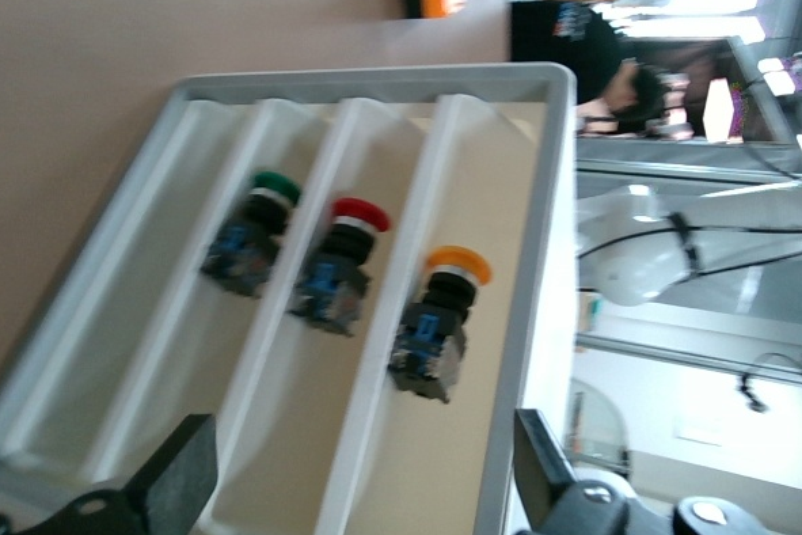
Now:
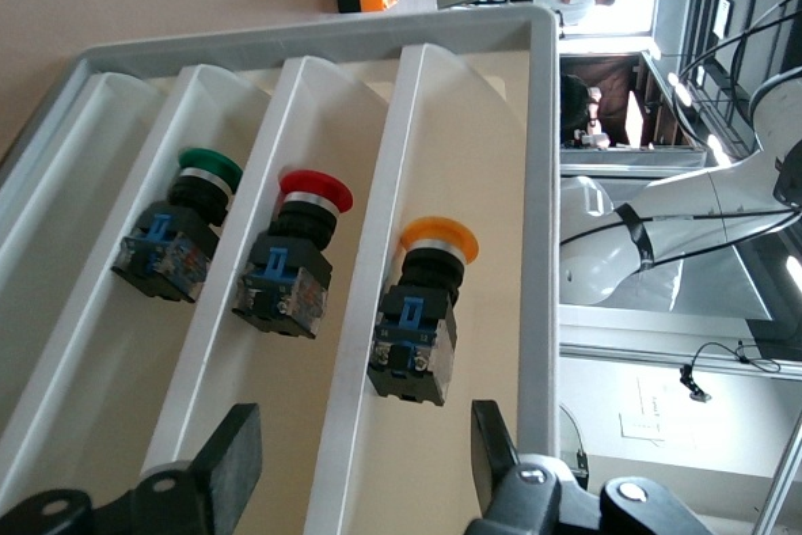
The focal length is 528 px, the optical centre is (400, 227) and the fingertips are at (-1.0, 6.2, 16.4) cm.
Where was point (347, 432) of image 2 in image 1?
[363, 419]
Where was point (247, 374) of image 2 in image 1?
[297, 361]
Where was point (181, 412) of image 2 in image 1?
[242, 390]
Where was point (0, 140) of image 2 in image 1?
[115, 158]
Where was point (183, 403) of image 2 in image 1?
[244, 384]
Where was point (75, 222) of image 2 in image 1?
[169, 223]
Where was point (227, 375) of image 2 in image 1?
[282, 361]
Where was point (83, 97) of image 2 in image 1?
[180, 120]
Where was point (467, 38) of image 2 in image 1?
[497, 90]
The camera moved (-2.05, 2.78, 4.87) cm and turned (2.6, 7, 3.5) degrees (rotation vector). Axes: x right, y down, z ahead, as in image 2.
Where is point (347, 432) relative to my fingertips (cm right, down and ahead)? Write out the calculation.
Match in image 1: (363, 419)
Lens distortion: small
Without the rotation = (363, 419) rotated by (-2.6, -7, -3.5) degrees = (309, 454)
Disparity in x = 309 − 347 = -38 px
Pixels from centre = 309 − 400 = -91 px
Depth = (focal length × move right − pixels from centre × move ahead) / disparity = (528 × (-2.05) − (-91) × 4.87) / (-38) = (-1082.4 − (-443.17)) / (-38) = -639.23 / (-38) = 16.8 cm
Right of the camera = (x − centre x) × depth / focal length = (347 − 400) × 16.8 / 528 = -1.7 cm
Down from the camera = (y − centre y) × depth / focal length = (432 − 227) × 16.8 / 528 = 6.5 cm
From the fingertips = (right, down, depth) − fingertips = (-1.7, 6.5, 16.8) − (-1.0, 6.2, 16.4) = (-0.7, 0.3, 0.4) cm
Between the fingers? yes
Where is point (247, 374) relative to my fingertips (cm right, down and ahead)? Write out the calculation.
Match in image 1: (297, 361)
Lens distortion: small
Without the rotation = (297, 361) rotated by (-2.6, -7, -3.5) degrees = (236, 400)
Disparity in y = 400 − 374 = 26 px
Pixels from centre = 400 − 227 = 173 px
Depth = (focal length × move down − pixels from centre × move ahead) / disparity = (528 × 2.78 − 173 × 4.87) / 26 = (1467.84 − 842.51) / 26 = 625.33 / 26 = 24.1 cm
Right of the camera = (x − centre x) × depth / focal length = (247 − 400) × 24.1 / 528 = -7.0 cm
Down from the camera = (y − centre y) × depth / focal length = (374 − 227) × 24.1 / 528 = 6.7 cm
From the fingertips = (right, down, depth) − fingertips = (-7.0, 6.7, 24.1) − (-1.0, 6.2, 16.4) = (-6.0, 0.5, 7.7) cm
Between the fingers? no
